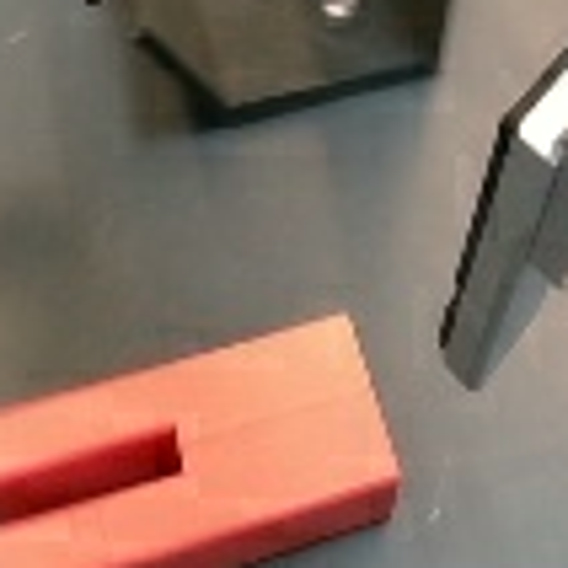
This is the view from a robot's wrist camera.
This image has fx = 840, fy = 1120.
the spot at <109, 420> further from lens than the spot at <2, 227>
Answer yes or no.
No.
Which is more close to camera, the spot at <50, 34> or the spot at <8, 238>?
spot at <8, 238>
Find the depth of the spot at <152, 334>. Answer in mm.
240
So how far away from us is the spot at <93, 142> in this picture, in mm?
276
